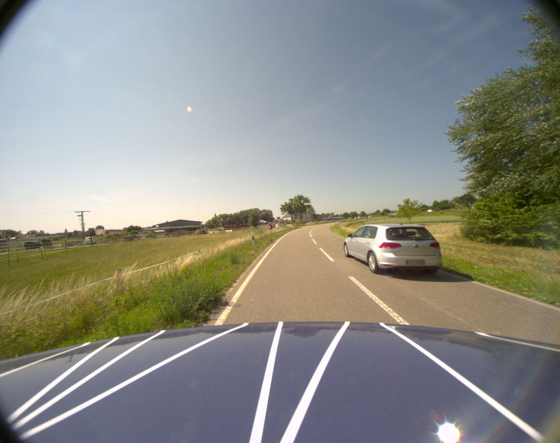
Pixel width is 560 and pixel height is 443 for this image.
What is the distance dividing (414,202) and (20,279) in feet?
195

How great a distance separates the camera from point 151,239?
162 ft

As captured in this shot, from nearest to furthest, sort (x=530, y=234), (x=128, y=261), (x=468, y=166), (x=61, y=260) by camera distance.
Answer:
(x=530, y=234) → (x=468, y=166) → (x=128, y=261) → (x=61, y=260)

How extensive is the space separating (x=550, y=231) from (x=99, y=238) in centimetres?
7852

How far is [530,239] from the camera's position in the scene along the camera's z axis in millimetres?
11890

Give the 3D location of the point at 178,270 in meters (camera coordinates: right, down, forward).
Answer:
(-4.27, 1.94, 8.15)

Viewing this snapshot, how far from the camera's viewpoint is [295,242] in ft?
50.0

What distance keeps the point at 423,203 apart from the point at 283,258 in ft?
159

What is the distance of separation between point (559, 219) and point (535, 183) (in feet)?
6.75

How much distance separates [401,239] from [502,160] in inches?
599

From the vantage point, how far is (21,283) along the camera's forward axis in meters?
12.5

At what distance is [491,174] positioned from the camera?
13.8 m

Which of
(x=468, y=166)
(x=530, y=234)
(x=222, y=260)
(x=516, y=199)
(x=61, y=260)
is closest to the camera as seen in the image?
(x=222, y=260)

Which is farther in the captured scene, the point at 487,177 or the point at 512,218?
the point at 487,177

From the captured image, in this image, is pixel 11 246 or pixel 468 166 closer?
pixel 468 166

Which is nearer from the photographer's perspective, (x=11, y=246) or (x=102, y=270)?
(x=102, y=270)

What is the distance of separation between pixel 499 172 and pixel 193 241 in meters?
41.3

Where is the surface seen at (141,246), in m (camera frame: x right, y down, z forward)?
(-24.54, 4.04, 34.64)

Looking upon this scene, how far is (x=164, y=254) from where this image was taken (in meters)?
21.3

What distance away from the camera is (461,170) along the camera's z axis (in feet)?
51.3

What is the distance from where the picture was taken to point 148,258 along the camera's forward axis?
18.8 m

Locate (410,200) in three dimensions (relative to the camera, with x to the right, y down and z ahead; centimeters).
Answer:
(3013, -535, 4567)

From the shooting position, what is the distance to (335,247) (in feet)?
39.7
